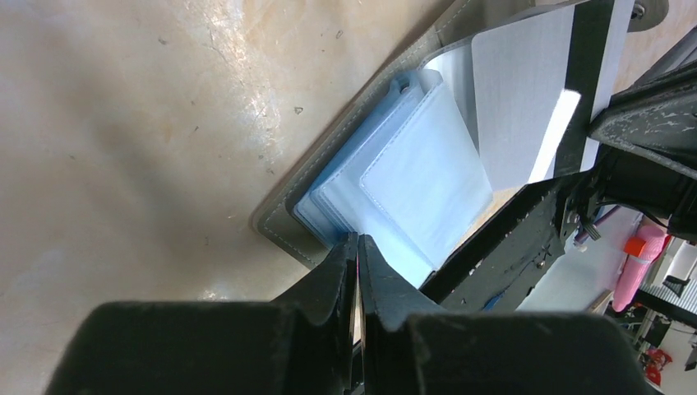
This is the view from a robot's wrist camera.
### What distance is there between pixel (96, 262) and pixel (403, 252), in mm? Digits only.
113

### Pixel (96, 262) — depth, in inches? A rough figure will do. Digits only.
4

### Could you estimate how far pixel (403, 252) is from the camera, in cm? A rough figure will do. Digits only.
16

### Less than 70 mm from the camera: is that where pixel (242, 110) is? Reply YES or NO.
NO

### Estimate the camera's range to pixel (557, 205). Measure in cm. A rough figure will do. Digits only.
33

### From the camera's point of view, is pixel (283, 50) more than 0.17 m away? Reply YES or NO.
NO

